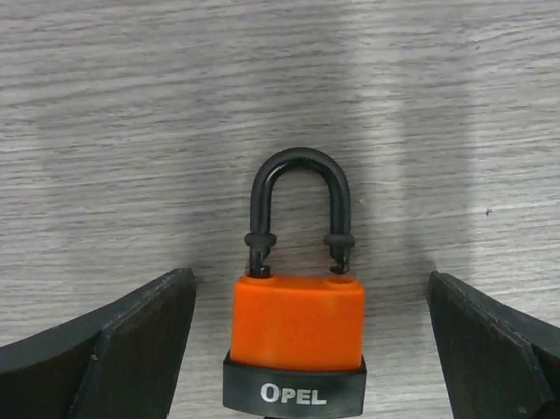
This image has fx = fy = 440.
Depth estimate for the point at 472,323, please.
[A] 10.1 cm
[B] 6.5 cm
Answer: A
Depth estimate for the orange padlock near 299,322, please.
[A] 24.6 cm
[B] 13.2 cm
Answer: B
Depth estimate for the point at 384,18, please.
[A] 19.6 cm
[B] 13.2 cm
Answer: B
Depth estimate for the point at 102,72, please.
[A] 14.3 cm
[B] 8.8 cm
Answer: A
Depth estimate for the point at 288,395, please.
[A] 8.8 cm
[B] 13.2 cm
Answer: B
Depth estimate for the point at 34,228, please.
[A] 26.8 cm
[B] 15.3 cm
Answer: B
